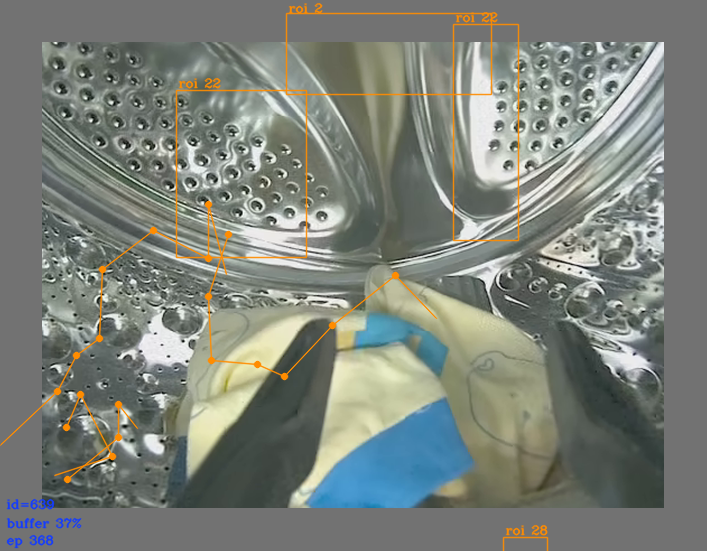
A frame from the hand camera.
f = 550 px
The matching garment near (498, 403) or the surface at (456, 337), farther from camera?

the surface at (456, 337)

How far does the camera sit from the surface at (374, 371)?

25.1cm

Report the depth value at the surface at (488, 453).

25.0cm

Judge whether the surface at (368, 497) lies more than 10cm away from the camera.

yes

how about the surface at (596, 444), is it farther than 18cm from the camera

no

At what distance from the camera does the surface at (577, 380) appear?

8.4cm

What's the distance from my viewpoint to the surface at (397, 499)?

22.1cm

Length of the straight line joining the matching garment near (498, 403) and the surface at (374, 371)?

7.3cm

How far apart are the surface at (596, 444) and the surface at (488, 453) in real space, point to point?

18.6cm

